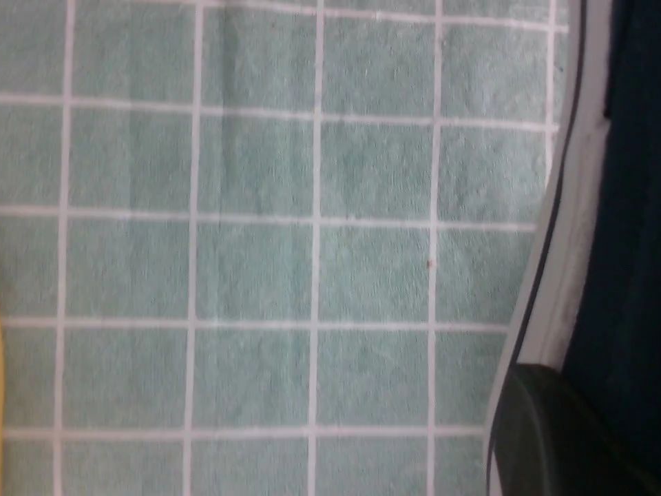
**Question:** I'd like the distance from the camera to the surface at (102, 290). Answer in metres. No need to be exact.
**Answer:** about 0.24 metres

**Question:** Distance of the surface at (269, 161) relative to the surface at (149, 335) in metres? No need to be exact.
**Answer:** about 0.08 metres

**Question:** Tell me how far it is between the surface at (224, 25) and the surface at (102, 290). Answer in metres. No need to be exact.
**Answer:** about 0.11 metres

